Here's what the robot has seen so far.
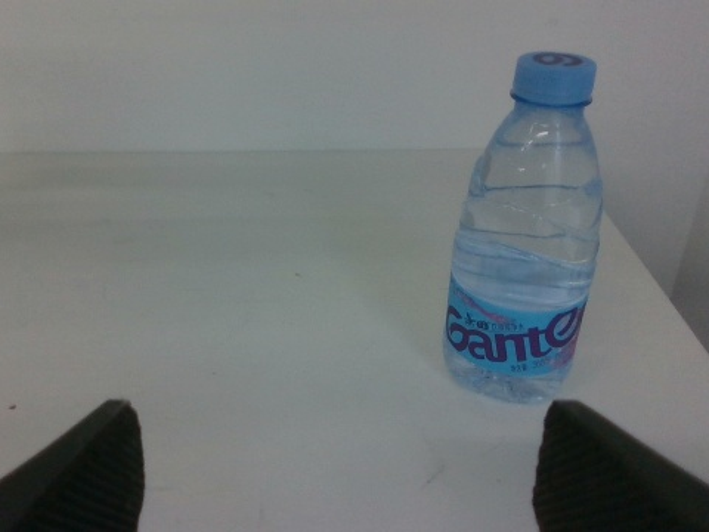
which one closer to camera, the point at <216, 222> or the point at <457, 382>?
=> I'd say the point at <457, 382>.
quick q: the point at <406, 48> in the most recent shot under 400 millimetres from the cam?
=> Nope
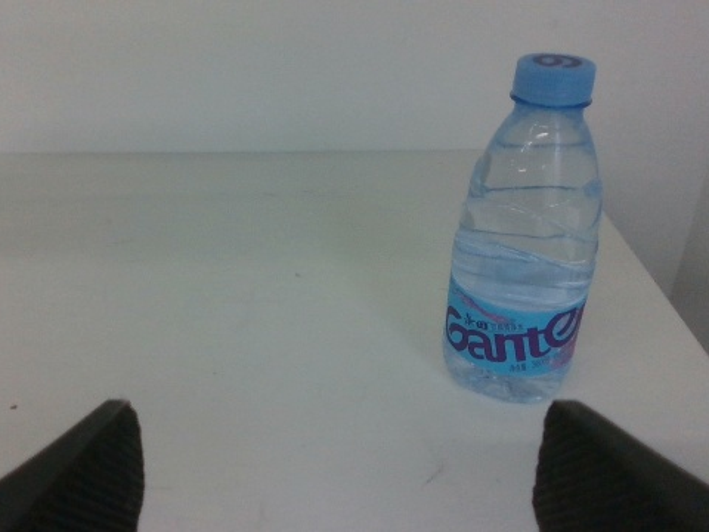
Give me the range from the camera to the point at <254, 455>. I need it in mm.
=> Depth: 313 millimetres.
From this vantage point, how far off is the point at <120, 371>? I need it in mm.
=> About 357 millimetres from the camera.
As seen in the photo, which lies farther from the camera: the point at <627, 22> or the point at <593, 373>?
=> The point at <627, 22>, it's more distant.
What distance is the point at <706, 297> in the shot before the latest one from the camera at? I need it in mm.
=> Around 672 millimetres.
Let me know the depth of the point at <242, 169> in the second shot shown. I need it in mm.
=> Estimated at 597 millimetres.
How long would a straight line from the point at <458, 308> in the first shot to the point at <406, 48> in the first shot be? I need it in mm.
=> Looks like 339 millimetres.
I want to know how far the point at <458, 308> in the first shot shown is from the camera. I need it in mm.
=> 333 millimetres or so.
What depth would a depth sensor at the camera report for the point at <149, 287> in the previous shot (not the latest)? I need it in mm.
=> It's 426 millimetres away.
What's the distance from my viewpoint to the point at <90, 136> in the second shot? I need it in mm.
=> Somewhere near 619 millimetres.
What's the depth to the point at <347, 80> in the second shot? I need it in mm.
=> 607 millimetres or so.
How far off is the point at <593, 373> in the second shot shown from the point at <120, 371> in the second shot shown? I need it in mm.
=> It's about 258 millimetres.
